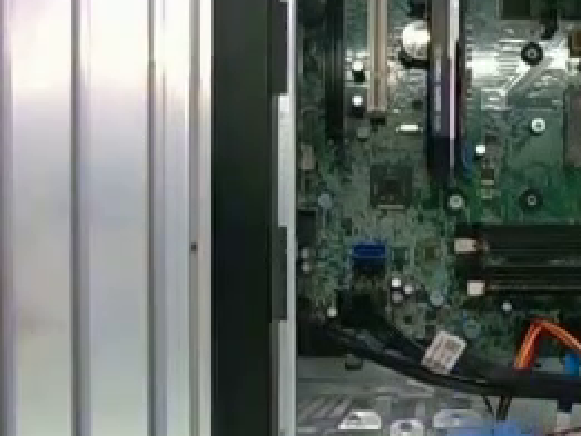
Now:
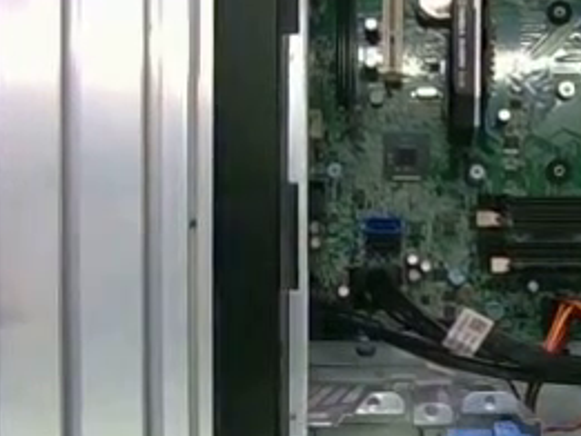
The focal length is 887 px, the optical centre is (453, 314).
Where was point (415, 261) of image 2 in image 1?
[398, 284]
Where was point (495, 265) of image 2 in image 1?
[471, 288]
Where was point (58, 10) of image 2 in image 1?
[69, 50]
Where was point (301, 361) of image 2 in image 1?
[289, 383]
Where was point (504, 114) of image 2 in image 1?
[480, 148]
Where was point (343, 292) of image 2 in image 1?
[332, 313]
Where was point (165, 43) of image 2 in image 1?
[168, 81]
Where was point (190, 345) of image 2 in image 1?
[191, 361]
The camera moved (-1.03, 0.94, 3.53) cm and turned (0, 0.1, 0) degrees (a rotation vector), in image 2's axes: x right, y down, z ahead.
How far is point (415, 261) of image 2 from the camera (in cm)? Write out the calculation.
Same point in image 1: (398, 284)
Lens distortion: small
Corrected for the turn = (398, 284) rotated by (0, -0.1, 0) degrees = (396, 284)
Parallax in y = 284 - 261 = 23 px
Pixels from centre = 284 - 314 = -30 px
Depth = (focal length * move down - pixels from centre * move ahead) / parallax = (887 * 0.94 - (-30) * 3.53) / 23 = (833.78 - (-105.9)) / 23 = 939.68 / 23 = 40.9 cm
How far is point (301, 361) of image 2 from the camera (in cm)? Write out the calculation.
Same point in image 1: (289, 383)
Lens distortion: small
Corrected for the turn = (289, 383) rotated by (0, -0.1, 0) degrees = (287, 383)
Parallax in y = 383 - 361 = 22 px
Pixels from centre = 383 - 314 = 69 px
Depth = (focal length * move down - pixels from centre * move ahead) / parallax = (887 * 0.94 - 69 * 3.53) / 22 = (833.78 - 243.57) / 22 = 590.21 / 22 = 26.8 cm
